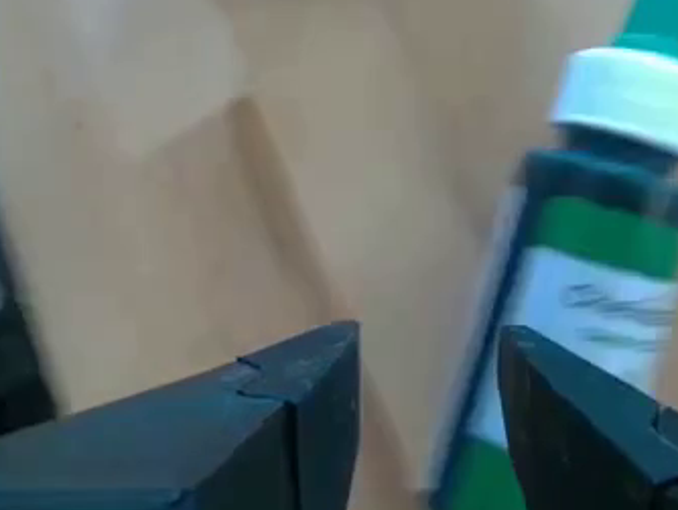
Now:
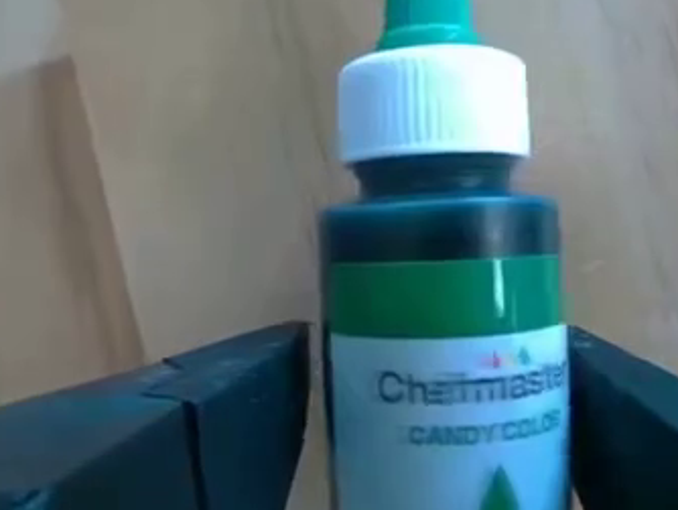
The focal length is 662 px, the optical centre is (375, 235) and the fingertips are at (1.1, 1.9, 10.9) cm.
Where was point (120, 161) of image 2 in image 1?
[301, 164]
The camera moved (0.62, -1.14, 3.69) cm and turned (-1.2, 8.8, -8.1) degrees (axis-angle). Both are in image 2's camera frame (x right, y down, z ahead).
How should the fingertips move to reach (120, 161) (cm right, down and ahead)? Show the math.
Match in image 1: (301, 164)
Lens distortion: small
Without the rotation = (301, 164) rotated by (1.2, -8.8, 8.1) degrees = (208, 130)
Disparity in x = 208 − 120 = 88 px
Pixels from centre = 208 − 375 = -167 px
Depth = (focal length × move right − pixels from centre × move ahead) ÷ disparity = (662 × 0.62 − (-167) × 3.69) ÷ 88 = (410.44 − (-616.23)) ÷ 88 = 1026.67 ÷ 88 = 11.7 cm
Right of the camera = (x − centre x) × depth ÷ focal length = (120 − 375) × 11.7 ÷ 662 = -4.5 cm
Down from the camera = (y − centre y) × depth ÷ focal length = (161 − 235) × 11.7 ÷ 662 = -1.3 cm
From the fingertips = (right, down, depth) − fingertips = (-4.5, -1.3, 11.7) − (1.1, 1.9, 10.9) = (-5.6, -3.2, 0.8) cm
Would the fingertips close on that exact spot? no
